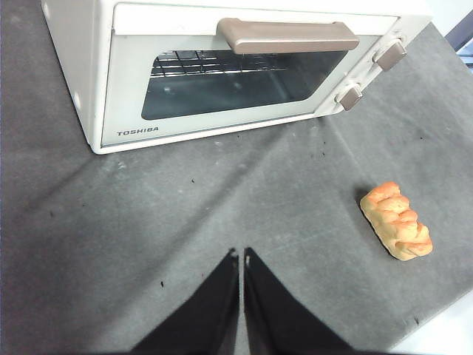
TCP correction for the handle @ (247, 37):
right by 0.1 inches / up by 3.2 inches
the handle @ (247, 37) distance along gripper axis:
5.7 inches
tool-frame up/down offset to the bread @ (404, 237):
down by 5.8 inches
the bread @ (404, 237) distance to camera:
16.8 inches
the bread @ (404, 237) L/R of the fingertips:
right
